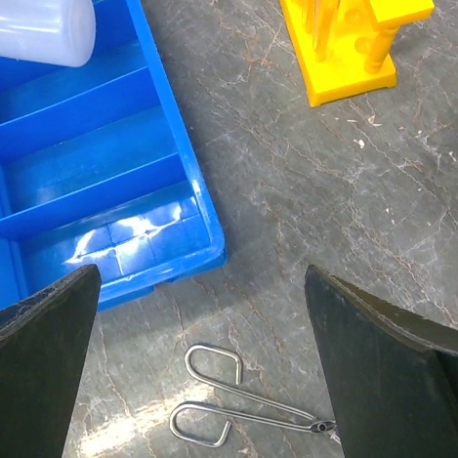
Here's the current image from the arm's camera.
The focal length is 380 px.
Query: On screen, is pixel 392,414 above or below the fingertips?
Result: below
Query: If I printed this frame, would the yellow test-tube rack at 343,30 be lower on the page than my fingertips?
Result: no
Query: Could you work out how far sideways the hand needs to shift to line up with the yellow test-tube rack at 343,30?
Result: 5.1 inches right
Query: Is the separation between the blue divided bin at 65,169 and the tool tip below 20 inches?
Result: yes
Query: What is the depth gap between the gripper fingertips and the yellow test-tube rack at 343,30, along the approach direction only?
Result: approx. 11.1 inches
